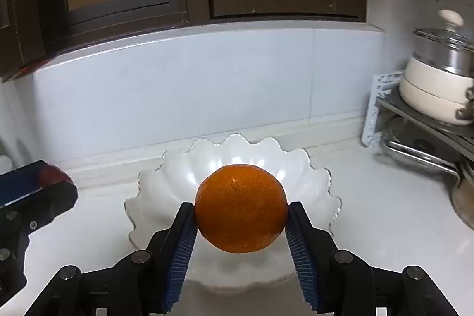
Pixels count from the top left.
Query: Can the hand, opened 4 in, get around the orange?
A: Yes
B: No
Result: A
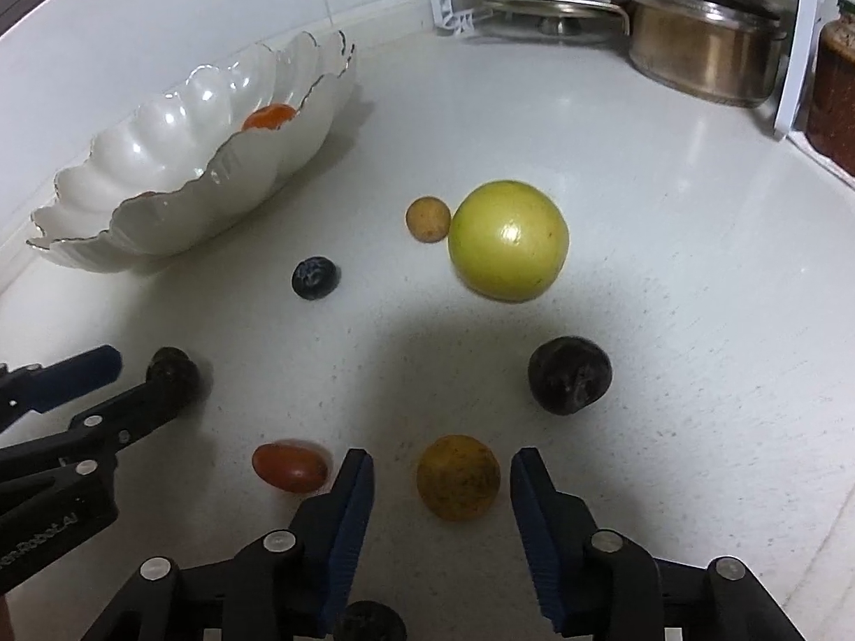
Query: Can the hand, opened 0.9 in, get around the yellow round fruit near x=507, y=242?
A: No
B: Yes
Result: A
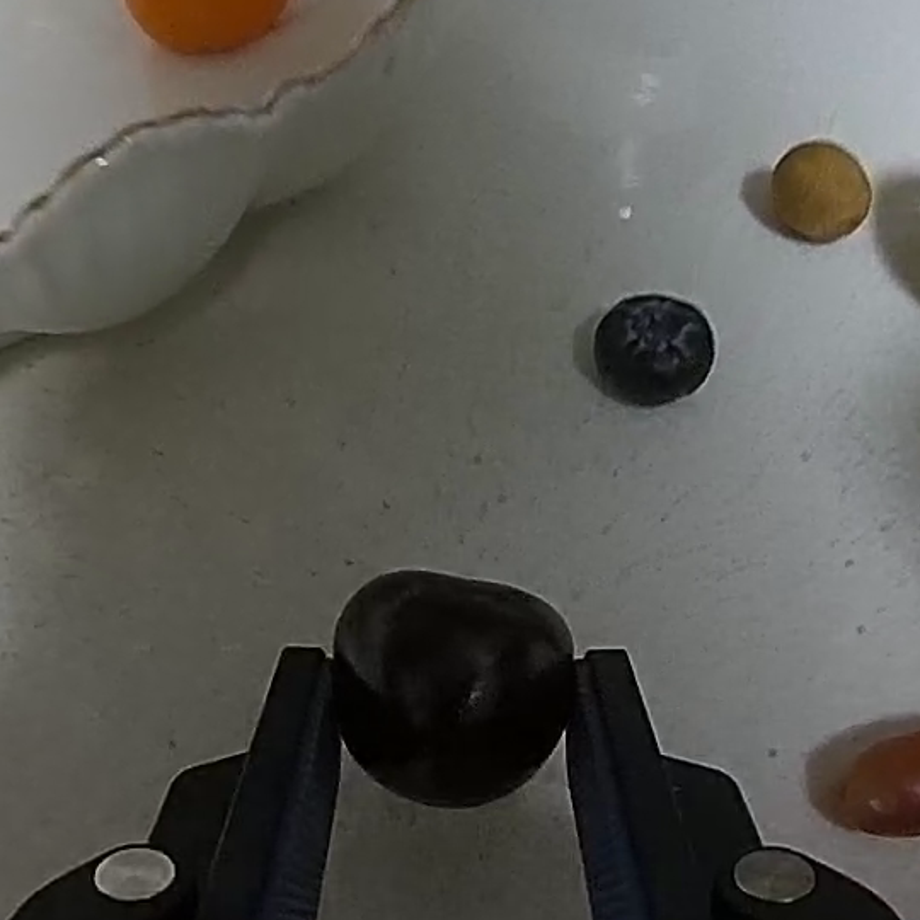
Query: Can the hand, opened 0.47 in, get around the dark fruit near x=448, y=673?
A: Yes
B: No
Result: B
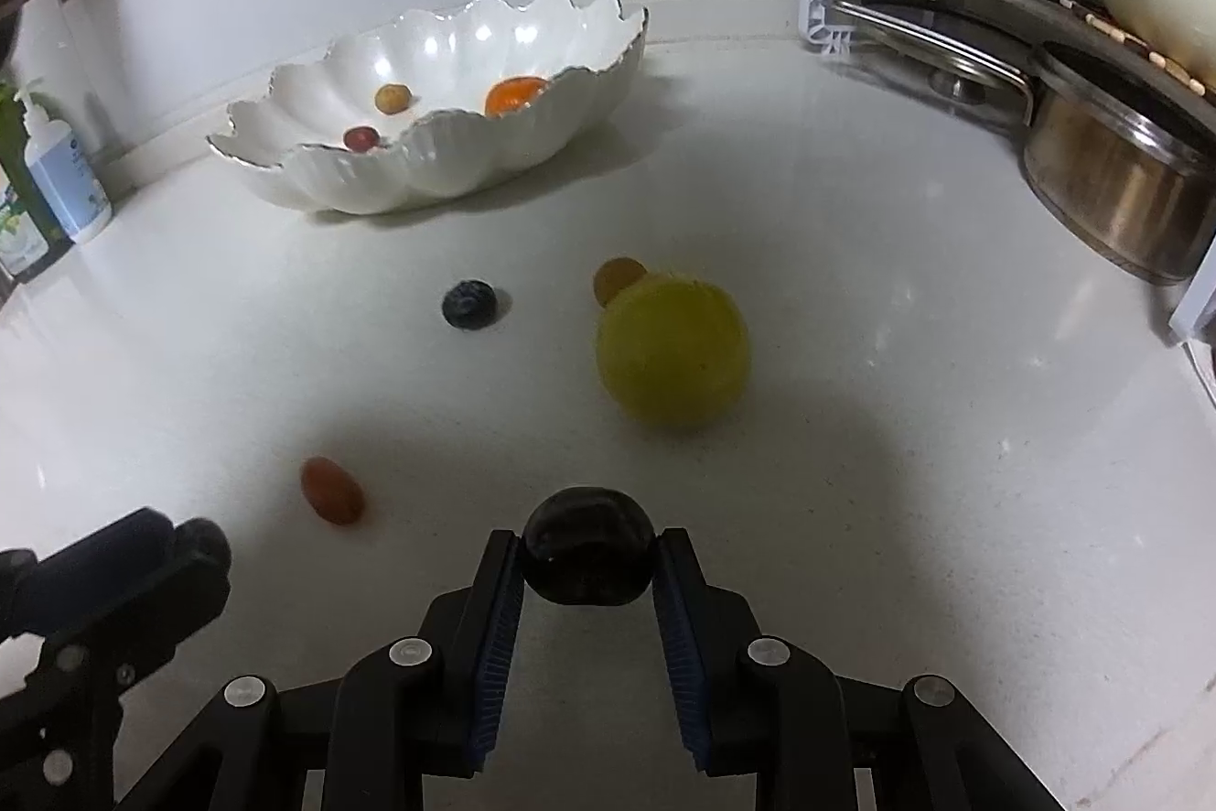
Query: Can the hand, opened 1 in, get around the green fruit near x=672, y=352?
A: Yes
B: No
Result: B
